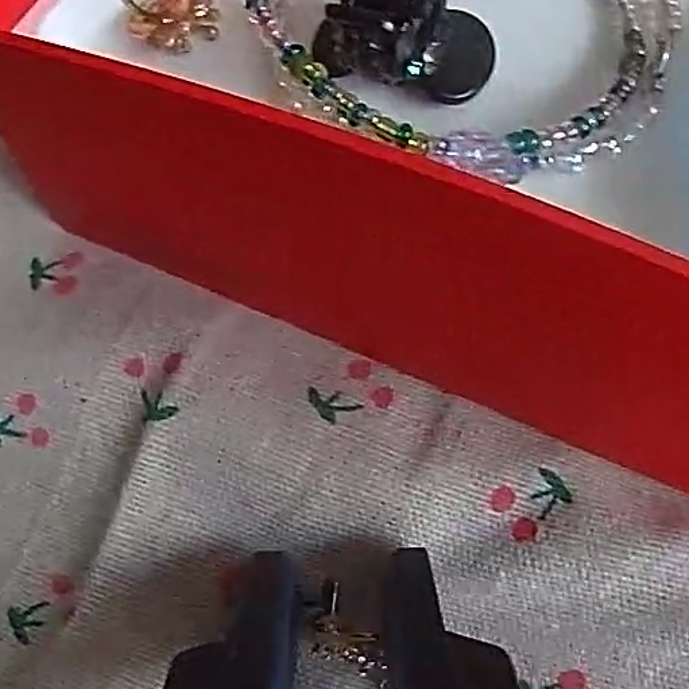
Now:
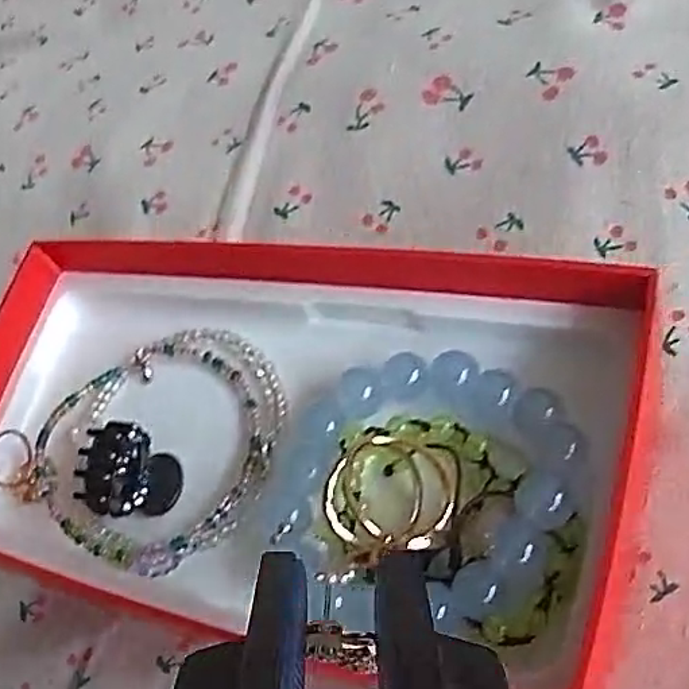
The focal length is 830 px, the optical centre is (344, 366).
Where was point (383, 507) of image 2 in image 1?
out of view
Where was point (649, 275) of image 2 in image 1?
out of view
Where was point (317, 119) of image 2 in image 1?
out of view
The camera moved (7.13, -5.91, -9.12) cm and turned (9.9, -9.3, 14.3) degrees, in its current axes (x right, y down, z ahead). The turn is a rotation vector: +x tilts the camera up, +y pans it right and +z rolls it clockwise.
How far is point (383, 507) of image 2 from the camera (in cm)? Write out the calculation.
Same point in image 1: out of view, so can't triangulate
Depth by eye ~ 17.6 cm
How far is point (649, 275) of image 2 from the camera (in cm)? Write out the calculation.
Same point in image 1: out of view, so can't triangulate
Depth by eye ~ 16.2 cm
